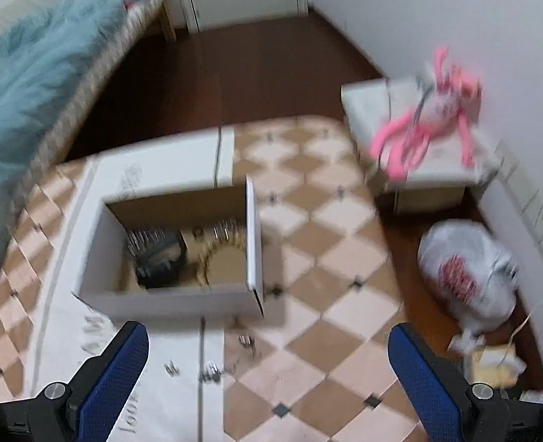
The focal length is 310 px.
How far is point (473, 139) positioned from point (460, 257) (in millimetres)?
344

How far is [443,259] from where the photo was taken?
2.113 feet

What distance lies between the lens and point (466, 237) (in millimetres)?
662

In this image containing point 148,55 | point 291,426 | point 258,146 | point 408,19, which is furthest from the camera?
point 148,55

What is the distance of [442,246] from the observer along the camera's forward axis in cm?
68.6

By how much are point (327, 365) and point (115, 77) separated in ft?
6.971

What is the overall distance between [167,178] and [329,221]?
237 millimetres

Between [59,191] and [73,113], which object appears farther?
[73,113]

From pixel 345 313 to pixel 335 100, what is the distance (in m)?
1.184

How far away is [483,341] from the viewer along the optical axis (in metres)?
0.610

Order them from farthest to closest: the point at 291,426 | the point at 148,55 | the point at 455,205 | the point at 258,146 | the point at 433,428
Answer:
the point at 148,55
the point at 455,205
the point at 258,146
the point at 291,426
the point at 433,428

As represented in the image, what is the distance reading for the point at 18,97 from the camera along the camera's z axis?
50.5cm

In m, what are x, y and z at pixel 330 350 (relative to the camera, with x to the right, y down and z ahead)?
(0.056, 0.122, 0.273)

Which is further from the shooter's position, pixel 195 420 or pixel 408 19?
pixel 408 19

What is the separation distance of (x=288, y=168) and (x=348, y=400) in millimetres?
293

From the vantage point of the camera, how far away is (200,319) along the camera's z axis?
0.304 metres

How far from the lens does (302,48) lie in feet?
5.357

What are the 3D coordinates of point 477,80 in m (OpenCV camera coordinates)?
(0.546, -0.383, 0.635)

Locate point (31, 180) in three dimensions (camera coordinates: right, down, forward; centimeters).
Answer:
(-51.8, -9.7, 52.5)

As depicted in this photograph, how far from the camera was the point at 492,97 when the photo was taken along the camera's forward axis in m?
0.609

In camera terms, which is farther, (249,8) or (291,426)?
(249,8)

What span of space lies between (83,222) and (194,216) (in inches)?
7.66

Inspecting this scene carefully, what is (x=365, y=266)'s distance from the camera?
1.052 feet
